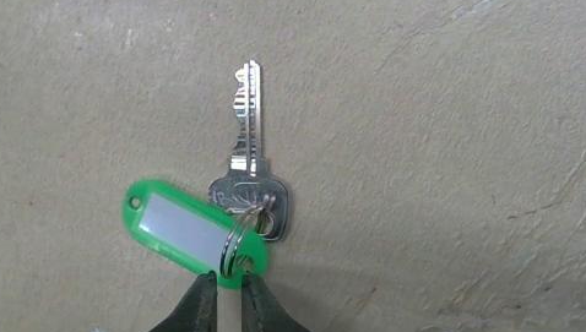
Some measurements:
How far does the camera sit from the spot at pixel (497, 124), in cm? 14.9 cm
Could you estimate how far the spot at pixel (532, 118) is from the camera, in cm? 14.8 cm
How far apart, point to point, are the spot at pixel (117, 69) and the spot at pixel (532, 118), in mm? 118 mm
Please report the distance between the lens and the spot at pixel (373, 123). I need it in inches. 6.0 in
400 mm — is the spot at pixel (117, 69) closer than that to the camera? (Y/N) Y
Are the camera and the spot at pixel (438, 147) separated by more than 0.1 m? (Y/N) Y
